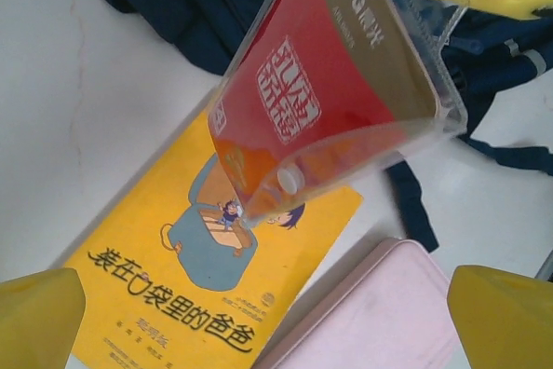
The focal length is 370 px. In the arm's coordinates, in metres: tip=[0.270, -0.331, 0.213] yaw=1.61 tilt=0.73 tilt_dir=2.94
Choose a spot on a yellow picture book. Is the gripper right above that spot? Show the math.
Yellow picture book: pixel (213, 281)
Going straight down, the gripper lands at: (214, 259)
Gap right in the image ≈ 0.000 m
Gap up in the image ≈ -0.015 m
Image right, in the arm's axes = (cos(yaw), sin(yaw)) = (cos(1.61), sin(1.61)) = (-0.039, 0.999)
Image up, in the arm's axes = (-sin(yaw), cos(yaw)) = (-0.999, -0.039)
Move = gap right × image right + gap up × image up = 0.000 × (-0.039, 0.999) + (-0.015) × (-0.999, -0.039) = (0.015, 0.001) m
New position = tip + move = (0.270, -0.331) + (0.015, 0.001) = (0.285, -0.330) m
Distance to move = √(0.015² + 0.001²) = 0.015 m
Lined up (within 0.02 m)? 0.015 < 0.02, so yes
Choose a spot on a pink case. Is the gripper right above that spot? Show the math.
Pink case: pixel (380, 319)
Going straight down, the gripper lands at: (214, 259)
Gap right in the image ≈ 0.120 m
Gap up in the image ≈ -0.044 m
Image right, in the arm's axes = (cos(yaw), sin(yaw)) = (cos(1.61), sin(1.61)) = (-0.039, 0.999)
Image up, in the arm's axes = (-sin(yaw), cos(yaw)) = (-0.999, -0.039)
Move = gap right × image right + gap up × image up = 0.120 × (-0.039, 0.999) + (-0.044) × (-0.999, -0.039) = (0.039, 0.122) m
New position = tip + move = (0.270, -0.331) + (0.039, 0.122) = (0.309, -0.209) m
Distance to move = √(0.039² + 0.122²) = 0.128 m
Lined up (within 0.02 m)? 0.128 ≥ 0.02, so no
